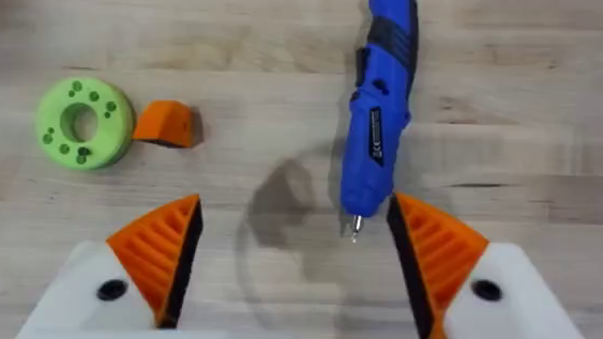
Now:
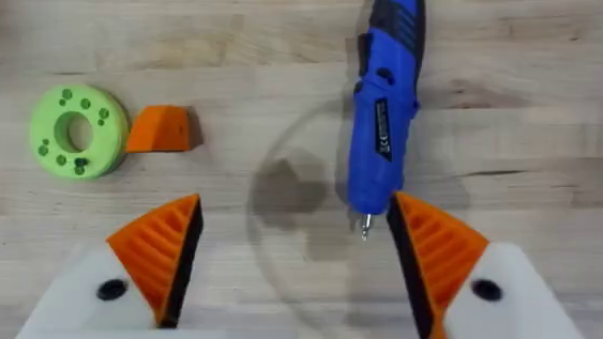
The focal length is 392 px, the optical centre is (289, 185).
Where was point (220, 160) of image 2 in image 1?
[219, 159]
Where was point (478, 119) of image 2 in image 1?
[464, 134]
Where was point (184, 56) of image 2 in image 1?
[192, 59]
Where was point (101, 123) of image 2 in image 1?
[107, 115]
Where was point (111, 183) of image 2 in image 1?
[111, 175]
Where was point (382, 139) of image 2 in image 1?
[375, 145]
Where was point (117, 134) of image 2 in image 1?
[122, 127]
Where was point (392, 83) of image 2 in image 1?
[386, 94]
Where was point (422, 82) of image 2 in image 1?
[413, 97]
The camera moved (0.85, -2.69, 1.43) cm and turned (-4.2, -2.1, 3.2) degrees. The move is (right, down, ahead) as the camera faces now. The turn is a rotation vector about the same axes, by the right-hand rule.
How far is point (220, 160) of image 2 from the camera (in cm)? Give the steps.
In image 1: (219, 159)
Lens distortion: small
With the camera's turn undone = (219, 159) rotated by (4.2, 2.1, -3.2) degrees = (231, 134)
Disparity in y = 134 − 160 = -26 px
Pixels from centre = 134 − 185 = -51 px
Depth = (focal length × move down − pixels from centre × move ahead) / disparity = (392 × (-2.69) − (-51) × 1.43) / (-26) = (-1054.48 − (-72.93)) / (-26) = -981.55 / (-26) = 37.8 cm
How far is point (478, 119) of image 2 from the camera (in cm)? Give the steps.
In image 1: (464, 134)
Lens distortion: small
With the camera's turn undone = (464, 134) rotated by (4.2, 2.1, -3.2) degrees = (480, 93)
Disparity in y = 93 − 119 = -26 px
Pixels from centre = 93 − 185 = -92 px
Depth = (focal length × move down − pixels from centre × move ahead) / disparity = (392 × (-2.69) − (-92) × 1.43) / (-26) = (-1054.48 − (-131.56)) / (-26) = -922.92 / (-26) = 35.5 cm
